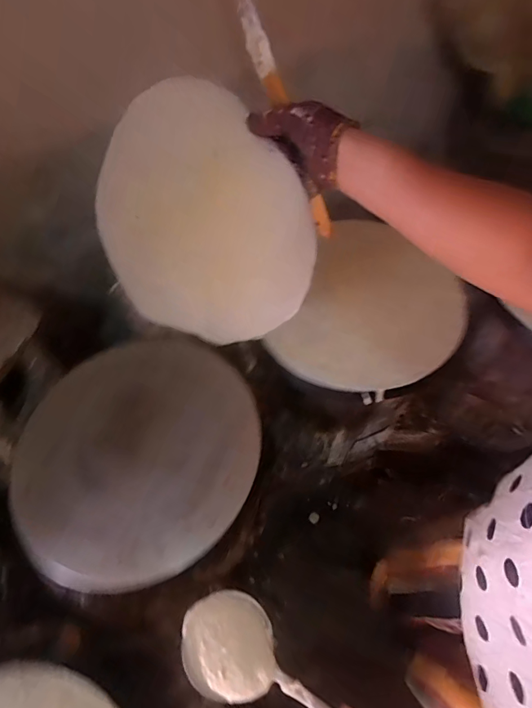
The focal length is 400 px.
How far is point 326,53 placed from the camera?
1.10 metres

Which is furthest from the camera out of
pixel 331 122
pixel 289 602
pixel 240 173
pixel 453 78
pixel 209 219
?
pixel 289 602

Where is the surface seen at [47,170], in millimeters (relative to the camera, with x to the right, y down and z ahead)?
(-454, -382, 841)

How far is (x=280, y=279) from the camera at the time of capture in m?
0.59

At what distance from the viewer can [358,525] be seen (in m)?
1.32

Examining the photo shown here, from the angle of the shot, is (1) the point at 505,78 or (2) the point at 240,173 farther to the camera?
(1) the point at 505,78

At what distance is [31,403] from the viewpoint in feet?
2.66

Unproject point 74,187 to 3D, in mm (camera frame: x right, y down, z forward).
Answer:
(-420, -365, 887)

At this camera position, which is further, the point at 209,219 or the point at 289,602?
the point at 289,602

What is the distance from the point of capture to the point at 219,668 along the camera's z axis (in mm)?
406

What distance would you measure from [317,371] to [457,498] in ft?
3.24

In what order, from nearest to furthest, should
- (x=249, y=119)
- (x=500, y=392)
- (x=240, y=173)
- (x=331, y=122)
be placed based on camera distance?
(x=331, y=122) → (x=249, y=119) → (x=240, y=173) → (x=500, y=392)

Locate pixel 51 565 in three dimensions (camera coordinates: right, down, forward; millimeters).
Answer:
(-285, 281, 537)

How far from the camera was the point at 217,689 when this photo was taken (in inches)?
15.81

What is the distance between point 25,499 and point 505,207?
2.197ft

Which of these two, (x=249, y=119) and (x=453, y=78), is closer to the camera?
(x=249, y=119)

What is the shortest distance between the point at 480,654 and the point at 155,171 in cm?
64.2

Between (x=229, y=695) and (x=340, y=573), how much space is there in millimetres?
980

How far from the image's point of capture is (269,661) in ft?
1.36

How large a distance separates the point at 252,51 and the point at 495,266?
1.184 ft

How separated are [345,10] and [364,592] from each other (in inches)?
62.64

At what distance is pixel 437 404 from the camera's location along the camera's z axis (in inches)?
43.09

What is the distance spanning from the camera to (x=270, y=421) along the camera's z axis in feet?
3.54
